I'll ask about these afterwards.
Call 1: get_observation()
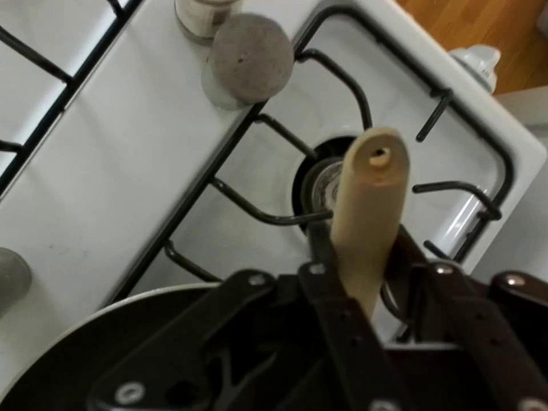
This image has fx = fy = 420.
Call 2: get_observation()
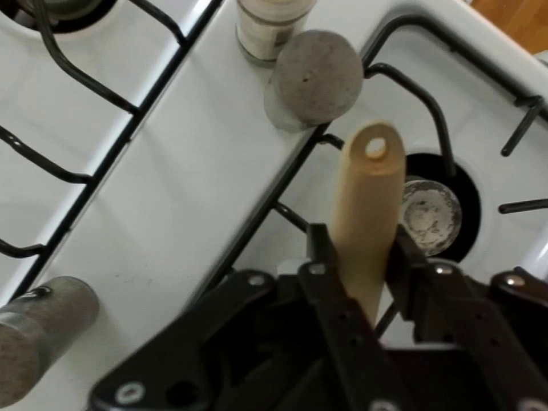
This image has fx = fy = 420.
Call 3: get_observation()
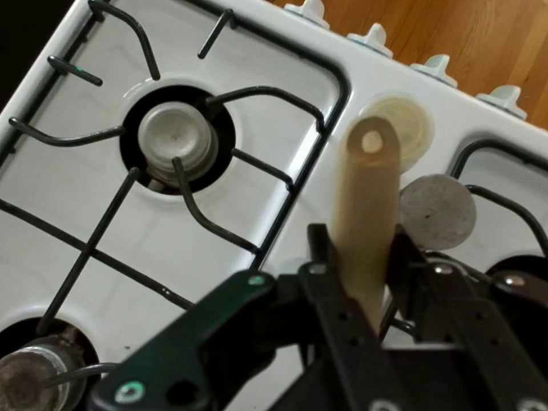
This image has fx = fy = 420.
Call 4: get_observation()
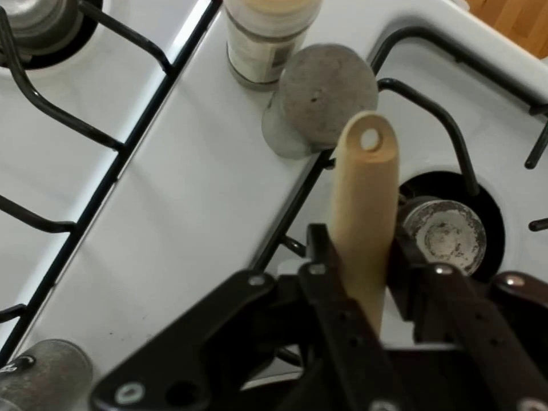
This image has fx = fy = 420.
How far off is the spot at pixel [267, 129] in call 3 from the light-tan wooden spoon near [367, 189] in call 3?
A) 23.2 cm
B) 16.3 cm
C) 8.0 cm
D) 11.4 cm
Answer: A
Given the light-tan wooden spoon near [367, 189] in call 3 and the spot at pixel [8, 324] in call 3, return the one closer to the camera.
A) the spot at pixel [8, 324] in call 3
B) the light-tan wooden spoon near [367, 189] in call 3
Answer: B
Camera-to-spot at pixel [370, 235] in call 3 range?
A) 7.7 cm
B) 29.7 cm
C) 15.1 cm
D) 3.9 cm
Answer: C
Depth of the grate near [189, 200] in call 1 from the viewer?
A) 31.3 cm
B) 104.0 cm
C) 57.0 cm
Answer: A
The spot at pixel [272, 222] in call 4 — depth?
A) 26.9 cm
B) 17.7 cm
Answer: A
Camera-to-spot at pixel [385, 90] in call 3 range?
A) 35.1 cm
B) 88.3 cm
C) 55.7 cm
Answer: A
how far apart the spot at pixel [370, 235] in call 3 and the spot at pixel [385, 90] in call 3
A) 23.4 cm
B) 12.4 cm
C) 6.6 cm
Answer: A
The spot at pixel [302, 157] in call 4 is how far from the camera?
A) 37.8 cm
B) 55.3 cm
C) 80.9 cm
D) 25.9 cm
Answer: D
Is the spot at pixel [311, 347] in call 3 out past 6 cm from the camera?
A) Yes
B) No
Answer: A
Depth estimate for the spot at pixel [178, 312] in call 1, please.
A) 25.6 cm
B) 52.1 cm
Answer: A
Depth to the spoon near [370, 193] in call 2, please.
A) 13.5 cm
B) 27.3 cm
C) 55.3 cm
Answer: A
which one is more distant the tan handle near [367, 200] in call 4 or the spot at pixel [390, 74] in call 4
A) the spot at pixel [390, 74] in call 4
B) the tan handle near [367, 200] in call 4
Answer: A
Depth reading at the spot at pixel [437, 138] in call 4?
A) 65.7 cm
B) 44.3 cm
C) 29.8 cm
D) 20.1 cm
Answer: C
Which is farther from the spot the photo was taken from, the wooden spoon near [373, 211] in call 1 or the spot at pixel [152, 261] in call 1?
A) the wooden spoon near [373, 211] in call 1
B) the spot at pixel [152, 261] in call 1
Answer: B
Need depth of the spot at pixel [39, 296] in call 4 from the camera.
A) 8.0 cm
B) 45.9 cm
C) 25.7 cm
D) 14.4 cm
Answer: C
